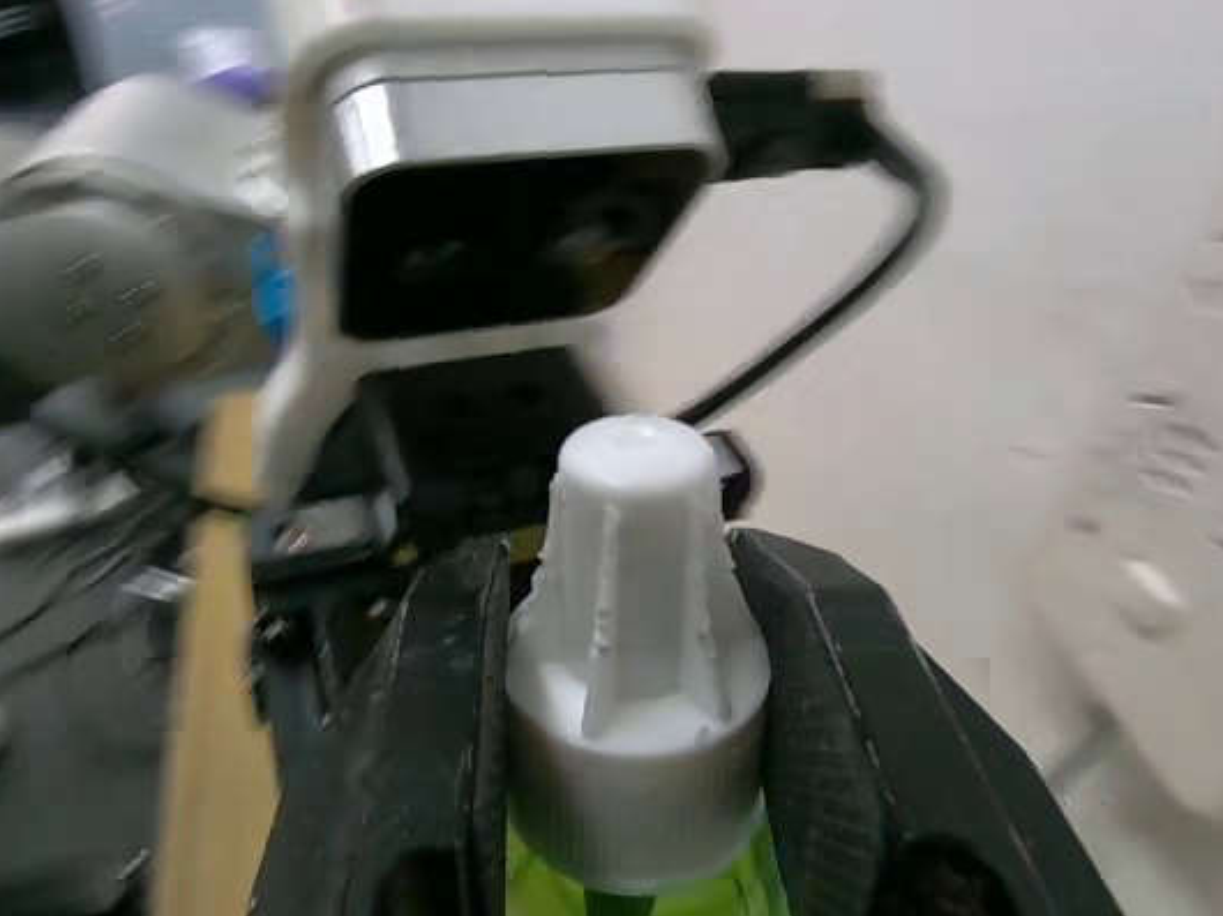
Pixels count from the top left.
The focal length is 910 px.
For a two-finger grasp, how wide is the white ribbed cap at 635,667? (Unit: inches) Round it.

1 inch.

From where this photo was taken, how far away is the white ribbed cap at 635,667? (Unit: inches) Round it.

3 inches.

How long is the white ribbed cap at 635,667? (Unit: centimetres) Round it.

4 centimetres.

